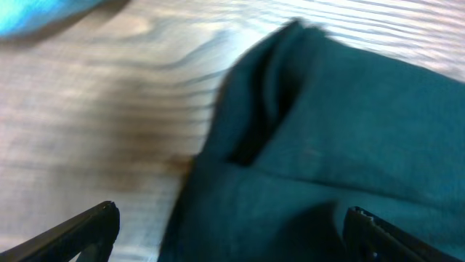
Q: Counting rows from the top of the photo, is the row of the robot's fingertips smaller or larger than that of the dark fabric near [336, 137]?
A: Larger.
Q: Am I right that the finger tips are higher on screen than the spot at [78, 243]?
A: Yes.
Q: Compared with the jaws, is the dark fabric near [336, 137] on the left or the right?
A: right
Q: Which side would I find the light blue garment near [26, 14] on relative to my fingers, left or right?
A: left
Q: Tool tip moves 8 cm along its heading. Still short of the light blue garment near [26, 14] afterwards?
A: No.
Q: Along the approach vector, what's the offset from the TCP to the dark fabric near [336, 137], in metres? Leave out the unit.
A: 0.049
